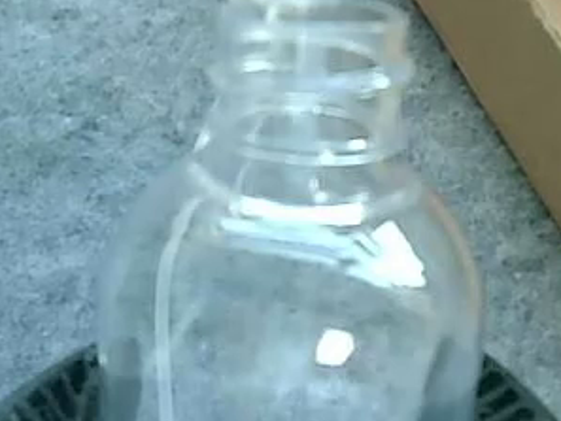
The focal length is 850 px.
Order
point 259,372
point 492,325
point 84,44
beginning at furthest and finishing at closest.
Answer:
point 84,44, point 492,325, point 259,372

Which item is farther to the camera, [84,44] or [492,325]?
[84,44]

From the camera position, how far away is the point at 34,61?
20.4 centimetres

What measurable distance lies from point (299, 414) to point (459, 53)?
12.1cm

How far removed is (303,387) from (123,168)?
0.317 feet

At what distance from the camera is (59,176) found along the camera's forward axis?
0.19 m

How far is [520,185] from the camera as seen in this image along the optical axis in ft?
0.66

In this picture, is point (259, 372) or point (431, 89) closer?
point (259, 372)

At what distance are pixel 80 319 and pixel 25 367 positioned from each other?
0.01 meters

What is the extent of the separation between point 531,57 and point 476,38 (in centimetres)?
2.1

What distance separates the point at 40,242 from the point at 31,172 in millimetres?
18

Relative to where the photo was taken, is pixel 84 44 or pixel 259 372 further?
pixel 84 44

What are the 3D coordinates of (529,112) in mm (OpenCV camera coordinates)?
(53, -21, 188)

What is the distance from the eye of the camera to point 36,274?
18.1 cm

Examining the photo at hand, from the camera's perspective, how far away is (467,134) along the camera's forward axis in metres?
0.21

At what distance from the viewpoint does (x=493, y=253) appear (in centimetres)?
19.4

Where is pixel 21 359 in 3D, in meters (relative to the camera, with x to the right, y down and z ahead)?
(-0.053, 0.031, 0.173)

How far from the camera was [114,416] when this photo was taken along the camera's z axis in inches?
4.64

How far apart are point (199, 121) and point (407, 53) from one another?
0.182 ft

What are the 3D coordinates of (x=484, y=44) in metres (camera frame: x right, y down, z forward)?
(0.045, -0.037, 0.194)

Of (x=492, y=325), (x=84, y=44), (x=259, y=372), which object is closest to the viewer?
(x=259, y=372)

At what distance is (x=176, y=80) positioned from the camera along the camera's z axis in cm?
20.6

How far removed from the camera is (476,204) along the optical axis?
0.20 meters
